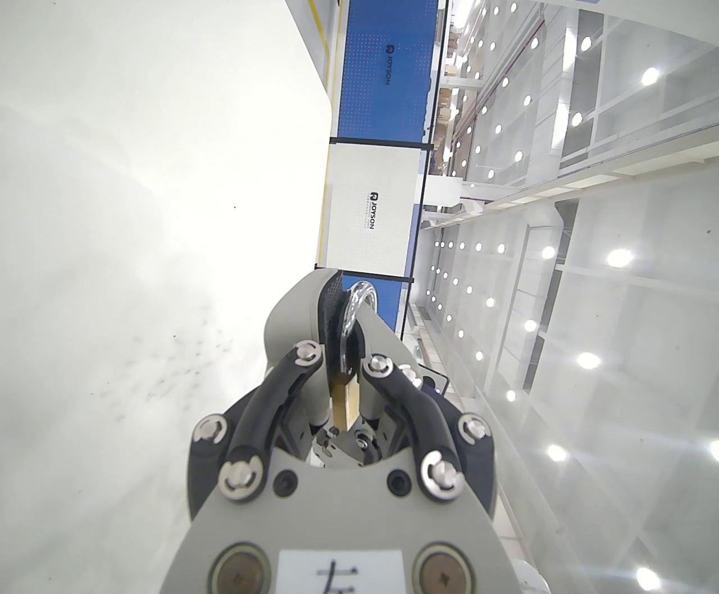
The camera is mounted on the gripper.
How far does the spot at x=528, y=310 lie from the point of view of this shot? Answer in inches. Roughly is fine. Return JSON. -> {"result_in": 327}
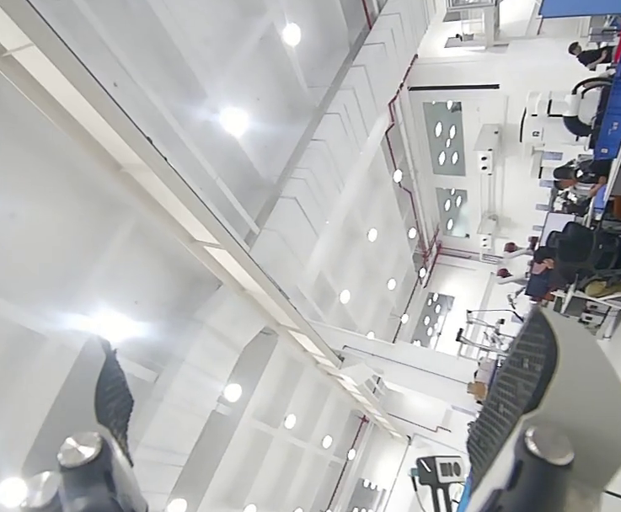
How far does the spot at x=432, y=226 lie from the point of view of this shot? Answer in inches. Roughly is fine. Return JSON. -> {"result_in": 302}
